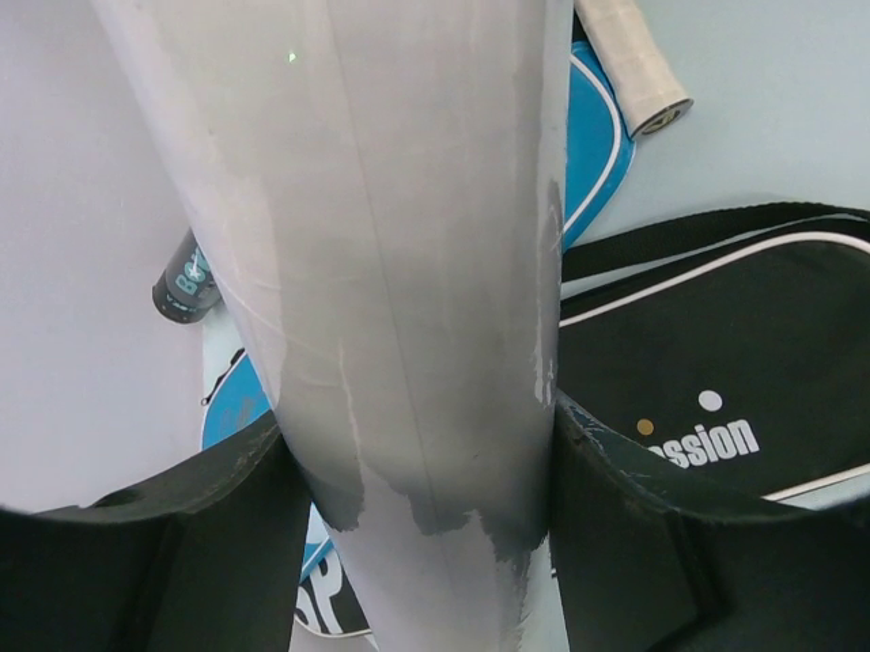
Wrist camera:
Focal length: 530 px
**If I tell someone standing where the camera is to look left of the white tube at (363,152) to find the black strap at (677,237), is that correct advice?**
no

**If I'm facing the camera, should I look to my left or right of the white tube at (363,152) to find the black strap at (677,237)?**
left

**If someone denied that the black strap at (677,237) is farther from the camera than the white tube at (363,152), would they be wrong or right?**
wrong

